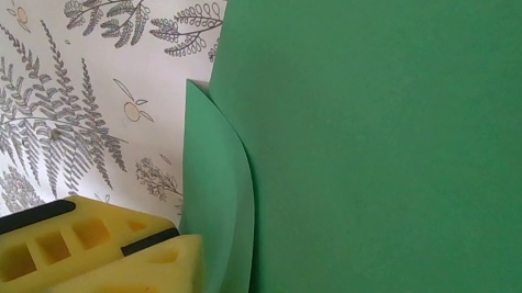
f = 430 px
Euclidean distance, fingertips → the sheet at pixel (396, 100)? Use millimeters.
The gap from the gripper tips to the sheet at pixel (396, 100) is around 48 mm.
